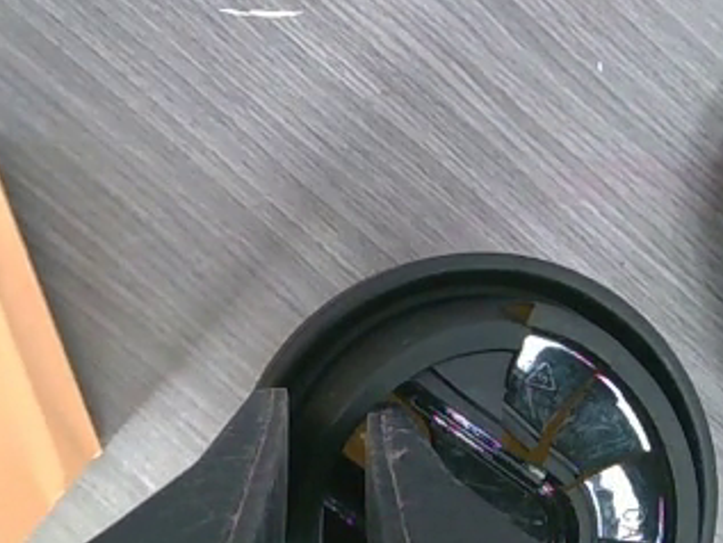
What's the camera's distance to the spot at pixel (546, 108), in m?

0.299 m

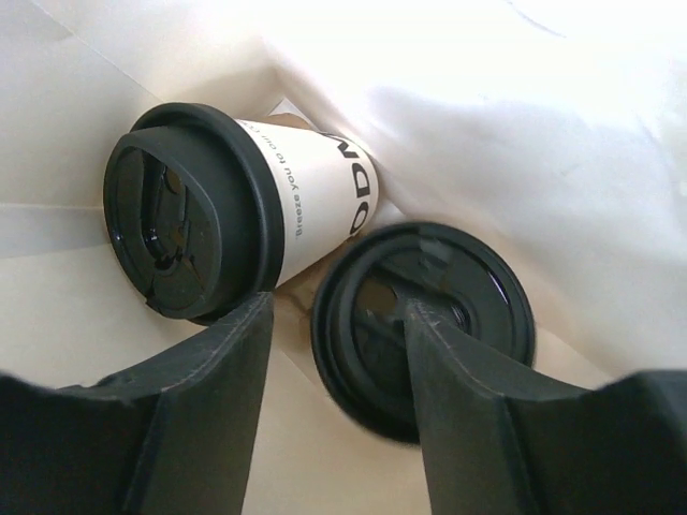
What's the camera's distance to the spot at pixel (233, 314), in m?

0.121 m

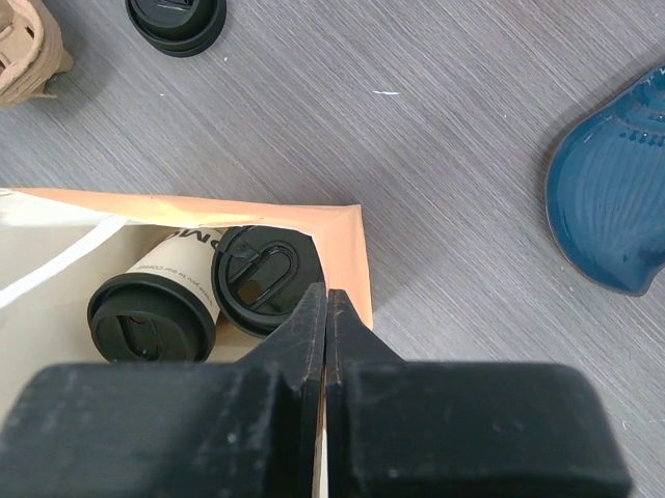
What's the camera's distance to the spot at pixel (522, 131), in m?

0.377 m

